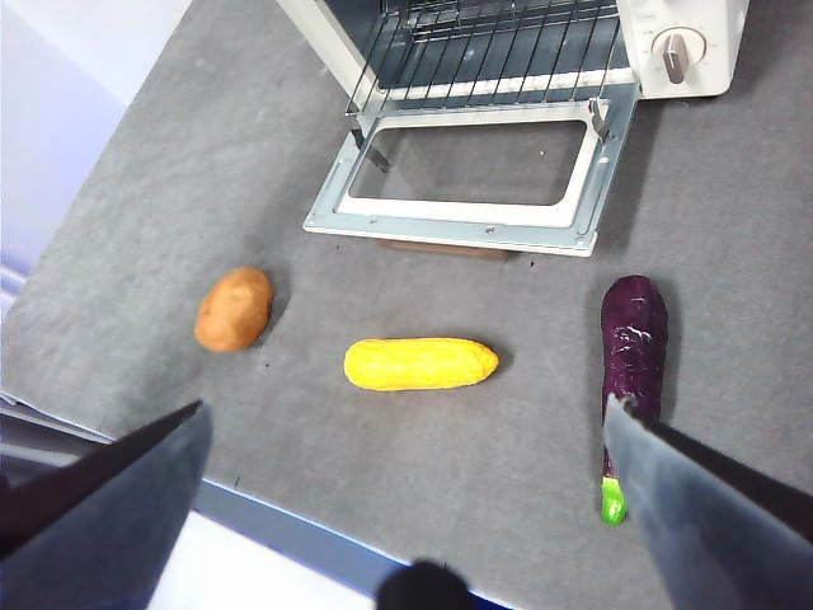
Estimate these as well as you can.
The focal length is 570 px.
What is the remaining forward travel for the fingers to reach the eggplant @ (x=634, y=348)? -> 9.0 inches
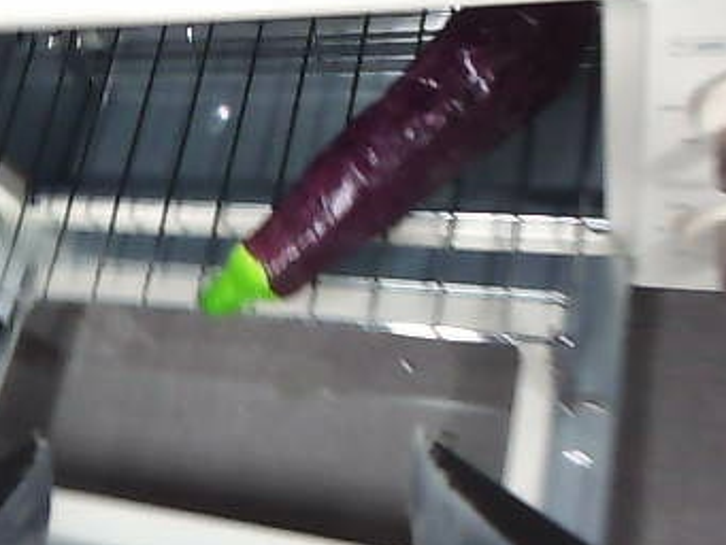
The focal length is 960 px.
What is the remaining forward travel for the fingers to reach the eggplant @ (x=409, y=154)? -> 8.0 inches
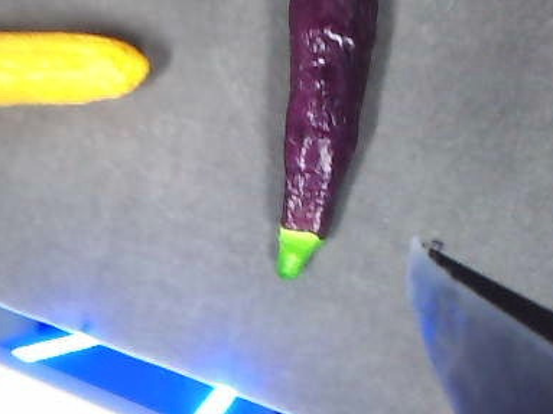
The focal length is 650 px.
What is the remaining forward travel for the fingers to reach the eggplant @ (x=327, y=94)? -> 7.1 inches
